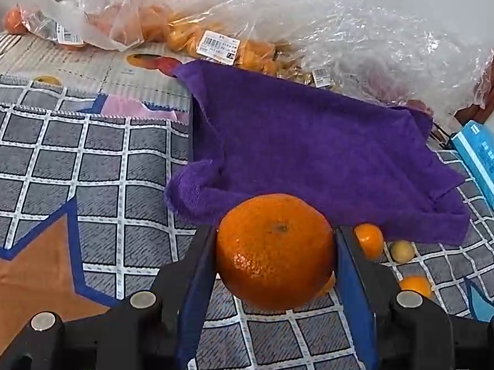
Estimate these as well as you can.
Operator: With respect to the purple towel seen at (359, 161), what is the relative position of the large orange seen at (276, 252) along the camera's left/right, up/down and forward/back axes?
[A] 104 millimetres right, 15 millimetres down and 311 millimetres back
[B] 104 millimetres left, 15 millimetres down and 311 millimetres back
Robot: B
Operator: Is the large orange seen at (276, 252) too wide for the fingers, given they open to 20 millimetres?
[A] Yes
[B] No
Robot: A
